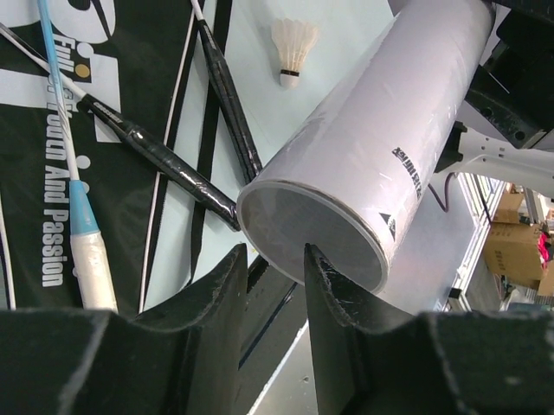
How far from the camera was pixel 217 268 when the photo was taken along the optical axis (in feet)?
0.360

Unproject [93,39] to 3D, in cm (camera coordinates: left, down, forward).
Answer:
(17.6, -16.2, 31.7)

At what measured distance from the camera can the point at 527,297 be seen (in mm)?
3901

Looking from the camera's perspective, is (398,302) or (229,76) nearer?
(229,76)

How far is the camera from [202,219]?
15.86 inches

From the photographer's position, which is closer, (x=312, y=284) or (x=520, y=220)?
(x=312, y=284)

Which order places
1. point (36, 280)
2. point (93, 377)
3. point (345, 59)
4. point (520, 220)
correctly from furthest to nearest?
point (520, 220) > point (345, 59) > point (36, 280) > point (93, 377)

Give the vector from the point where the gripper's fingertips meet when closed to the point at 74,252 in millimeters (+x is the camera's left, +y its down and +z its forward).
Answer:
(178, 19, 142)

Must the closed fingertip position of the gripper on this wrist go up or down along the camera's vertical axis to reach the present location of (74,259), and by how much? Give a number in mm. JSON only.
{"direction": "down", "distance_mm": 26}

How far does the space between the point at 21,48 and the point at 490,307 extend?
4.391 meters

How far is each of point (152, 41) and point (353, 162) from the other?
1.061 feet

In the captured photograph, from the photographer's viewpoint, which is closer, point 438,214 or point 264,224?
point 264,224

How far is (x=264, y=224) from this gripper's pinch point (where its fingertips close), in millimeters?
13

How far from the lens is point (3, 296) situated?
0.279m

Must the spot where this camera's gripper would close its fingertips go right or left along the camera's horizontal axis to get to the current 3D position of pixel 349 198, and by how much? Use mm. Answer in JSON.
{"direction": "right", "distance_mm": 25}

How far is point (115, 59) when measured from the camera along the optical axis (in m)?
0.330

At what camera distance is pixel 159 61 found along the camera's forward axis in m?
0.359

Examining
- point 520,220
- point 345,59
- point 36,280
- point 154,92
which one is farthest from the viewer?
point 520,220

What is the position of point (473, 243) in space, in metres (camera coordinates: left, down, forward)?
(-0.545, 0.095, 0.948)

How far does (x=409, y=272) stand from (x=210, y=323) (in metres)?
0.727

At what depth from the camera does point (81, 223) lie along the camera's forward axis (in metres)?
0.291

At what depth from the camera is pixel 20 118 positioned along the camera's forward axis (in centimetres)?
28.2

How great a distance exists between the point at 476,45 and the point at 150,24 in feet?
1.013

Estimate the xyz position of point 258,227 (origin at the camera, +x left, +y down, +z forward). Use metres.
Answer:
(0.010, 0.008, 0.153)

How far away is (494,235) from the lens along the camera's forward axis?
10.958ft

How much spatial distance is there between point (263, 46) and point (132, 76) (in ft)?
0.641

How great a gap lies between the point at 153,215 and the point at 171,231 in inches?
1.20
